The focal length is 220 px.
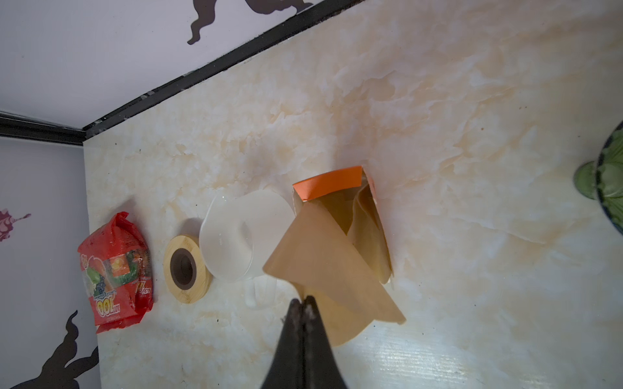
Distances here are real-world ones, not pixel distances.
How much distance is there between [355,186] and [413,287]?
0.493 ft

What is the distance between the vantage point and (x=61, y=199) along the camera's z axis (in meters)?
0.524

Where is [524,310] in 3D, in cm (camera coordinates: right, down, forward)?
(19.9, 10.6, 19.6)

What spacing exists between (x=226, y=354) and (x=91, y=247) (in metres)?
0.309

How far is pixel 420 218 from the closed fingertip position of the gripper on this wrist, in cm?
18.6

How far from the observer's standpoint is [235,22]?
12.53 inches

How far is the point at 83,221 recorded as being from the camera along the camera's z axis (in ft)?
1.815

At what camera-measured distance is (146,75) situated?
403 millimetres

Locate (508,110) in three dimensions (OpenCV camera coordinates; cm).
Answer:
(19.0, -6.4, 20.1)

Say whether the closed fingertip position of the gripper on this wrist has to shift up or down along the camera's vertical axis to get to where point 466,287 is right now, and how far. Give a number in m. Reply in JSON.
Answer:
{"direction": "down", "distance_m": 0.044}

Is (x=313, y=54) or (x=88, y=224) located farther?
(x=88, y=224)

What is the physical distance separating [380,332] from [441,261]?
0.101m

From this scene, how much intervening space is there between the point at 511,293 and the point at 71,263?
82.5cm

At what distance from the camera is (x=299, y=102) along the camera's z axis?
0.289 m

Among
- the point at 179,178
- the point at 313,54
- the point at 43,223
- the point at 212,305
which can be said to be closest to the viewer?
the point at 313,54

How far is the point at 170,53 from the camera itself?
0.361 m

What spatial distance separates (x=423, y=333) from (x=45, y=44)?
611 mm

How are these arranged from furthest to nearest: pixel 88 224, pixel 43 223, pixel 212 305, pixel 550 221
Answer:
1. pixel 88 224
2. pixel 43 223
3. pixel 212 305
4. pixel 550 221

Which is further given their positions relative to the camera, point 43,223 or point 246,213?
point 43,223

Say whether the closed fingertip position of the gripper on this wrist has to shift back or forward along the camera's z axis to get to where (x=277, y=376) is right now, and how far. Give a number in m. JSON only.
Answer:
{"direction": "back", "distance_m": 0.037}

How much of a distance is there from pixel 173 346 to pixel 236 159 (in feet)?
1.120

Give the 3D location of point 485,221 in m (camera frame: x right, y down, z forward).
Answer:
(0.175, 0.033, 0.208)

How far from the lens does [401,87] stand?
238 millimetres

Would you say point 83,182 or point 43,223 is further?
point 83,182

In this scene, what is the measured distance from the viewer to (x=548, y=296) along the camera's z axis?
0.190 meters

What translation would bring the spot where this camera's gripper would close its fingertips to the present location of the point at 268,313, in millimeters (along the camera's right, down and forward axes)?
(-48, 121, 215)

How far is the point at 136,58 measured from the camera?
1.194 ft
